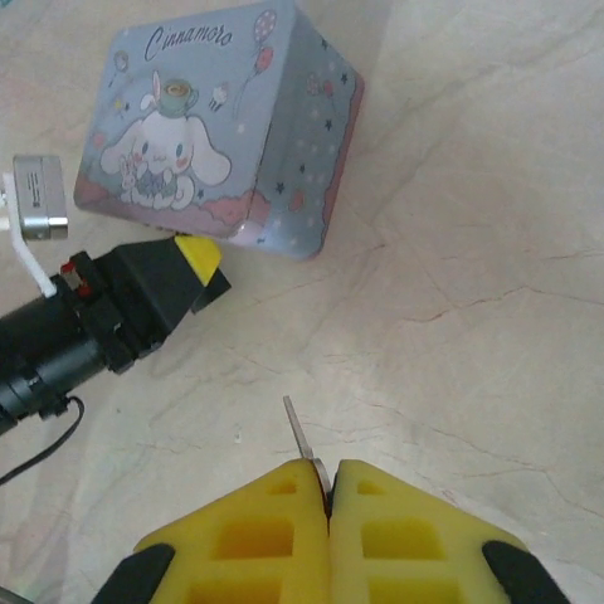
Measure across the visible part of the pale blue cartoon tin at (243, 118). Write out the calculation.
Physical size ≈ 16.6 cm
Endpoints: (101, 83), (349, 144)
Size in pixels = √((349 − 101)² + (144 − 83)²) = 255 px
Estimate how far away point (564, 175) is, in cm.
23.6
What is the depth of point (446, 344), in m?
0.26
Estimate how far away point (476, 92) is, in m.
0.27
